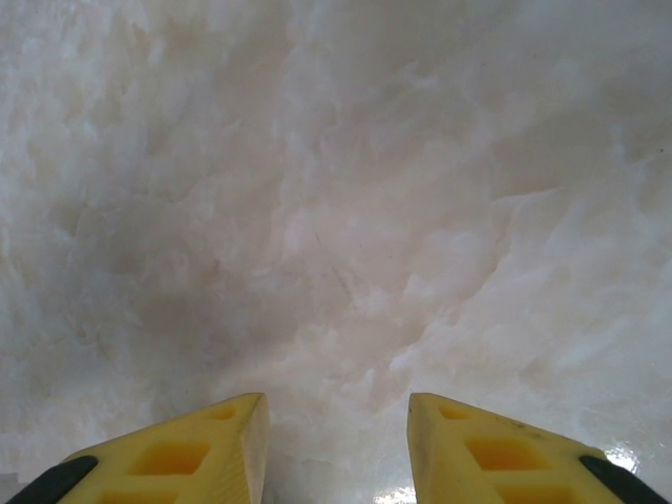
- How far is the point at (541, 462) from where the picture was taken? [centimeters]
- 6.4 centimeters, roughly.
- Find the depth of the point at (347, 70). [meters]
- Approximately 0.182 meters.
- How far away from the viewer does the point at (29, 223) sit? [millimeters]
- Around 328 millimeters.
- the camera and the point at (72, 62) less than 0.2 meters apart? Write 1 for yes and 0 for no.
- 0
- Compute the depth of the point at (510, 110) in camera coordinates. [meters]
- It's about 0.152 meters away.
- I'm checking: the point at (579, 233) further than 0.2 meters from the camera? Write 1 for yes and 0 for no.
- 0
